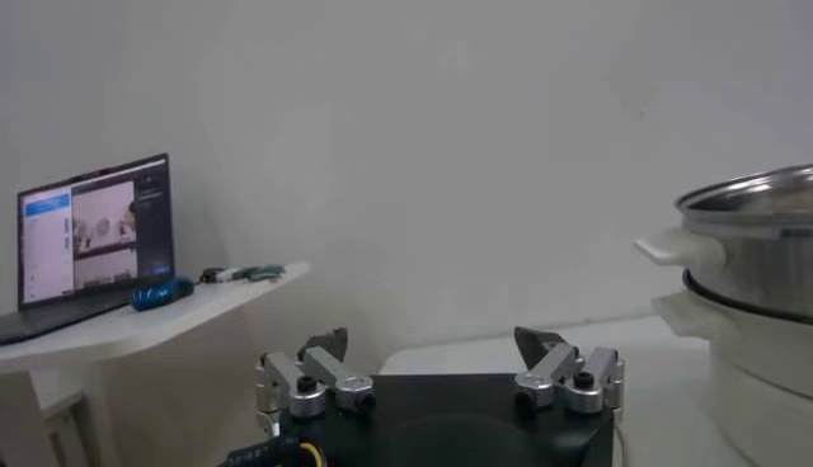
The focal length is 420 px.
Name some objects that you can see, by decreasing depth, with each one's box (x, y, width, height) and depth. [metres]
- black laptop: [0, 154, 174, 190]; 0.721 m
- blue computer mouse: [131, 277, 63, 34]; 0.497 m
- white steamer pot: [710, 357, 103, 110]; 0.301 m
- white steamer pot: [653, 291, 160, 106]; 0.279 m

